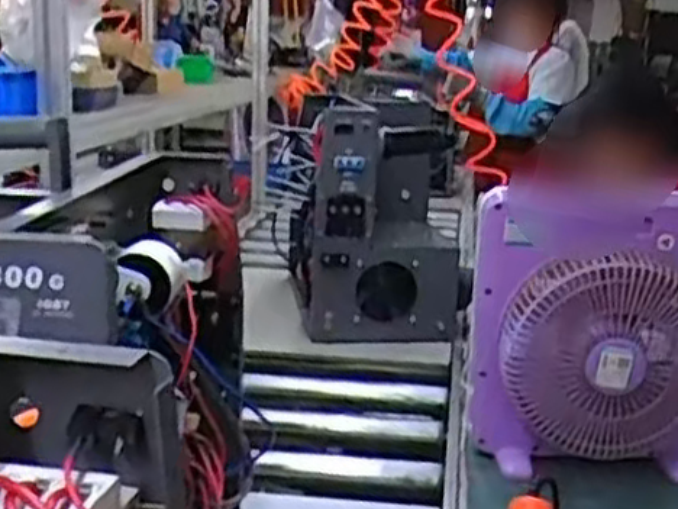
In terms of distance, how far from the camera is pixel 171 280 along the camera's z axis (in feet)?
2.935

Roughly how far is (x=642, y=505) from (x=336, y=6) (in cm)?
206.3

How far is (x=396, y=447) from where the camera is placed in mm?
1425

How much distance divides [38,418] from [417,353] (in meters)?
1.305

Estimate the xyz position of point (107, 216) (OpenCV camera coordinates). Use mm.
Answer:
(-213, -35, 930)

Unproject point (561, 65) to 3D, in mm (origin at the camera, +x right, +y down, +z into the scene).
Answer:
(607, -514, 2679)

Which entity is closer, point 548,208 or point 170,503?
point 170,503

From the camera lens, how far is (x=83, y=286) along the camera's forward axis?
64.0 cm

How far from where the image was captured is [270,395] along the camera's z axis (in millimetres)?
1536

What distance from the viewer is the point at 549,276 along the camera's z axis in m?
1.134

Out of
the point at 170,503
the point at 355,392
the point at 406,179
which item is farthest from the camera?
the point at 406,179

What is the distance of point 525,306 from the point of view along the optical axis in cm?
116.3

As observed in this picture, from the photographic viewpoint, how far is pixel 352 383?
160.9cm

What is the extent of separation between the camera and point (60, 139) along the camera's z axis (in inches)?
31.73

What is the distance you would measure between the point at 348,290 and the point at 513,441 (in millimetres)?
499

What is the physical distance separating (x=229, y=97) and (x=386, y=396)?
1.169m

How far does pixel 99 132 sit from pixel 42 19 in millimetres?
188

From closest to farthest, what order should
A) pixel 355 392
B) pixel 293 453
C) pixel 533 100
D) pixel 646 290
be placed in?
pixel 646 290 < pixel 293 453 < pixel 355 392 < pixel 533 100

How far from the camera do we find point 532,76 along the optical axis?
2717 mm

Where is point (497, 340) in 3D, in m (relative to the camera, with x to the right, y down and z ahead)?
(0.191, 0.103, 1.196)

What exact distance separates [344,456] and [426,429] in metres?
0.165

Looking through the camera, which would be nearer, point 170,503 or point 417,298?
point 170,503

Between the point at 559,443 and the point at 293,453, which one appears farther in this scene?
the point at 293,453
